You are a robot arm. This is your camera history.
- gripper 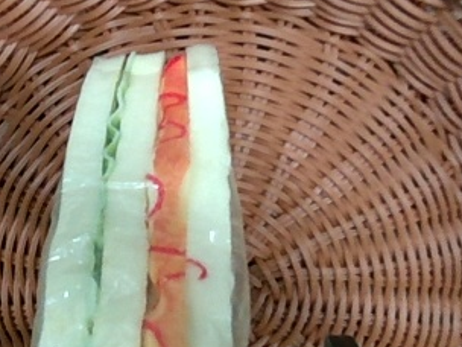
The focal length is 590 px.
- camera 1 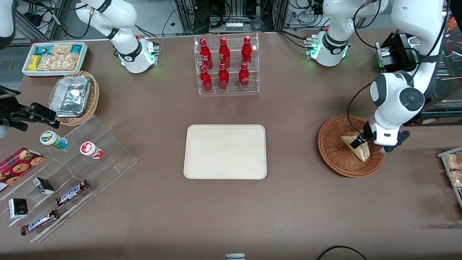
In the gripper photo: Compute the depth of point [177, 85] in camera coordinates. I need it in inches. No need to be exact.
8

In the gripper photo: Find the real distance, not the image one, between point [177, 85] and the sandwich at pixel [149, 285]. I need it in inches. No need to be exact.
3

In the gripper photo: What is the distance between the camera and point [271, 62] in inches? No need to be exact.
9

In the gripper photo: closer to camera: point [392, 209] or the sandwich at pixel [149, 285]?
sandwich at pixel [149, 285]

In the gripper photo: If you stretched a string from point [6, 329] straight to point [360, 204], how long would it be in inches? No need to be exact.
6

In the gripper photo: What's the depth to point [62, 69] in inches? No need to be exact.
9

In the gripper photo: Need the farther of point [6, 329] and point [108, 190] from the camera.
point [6, 329]

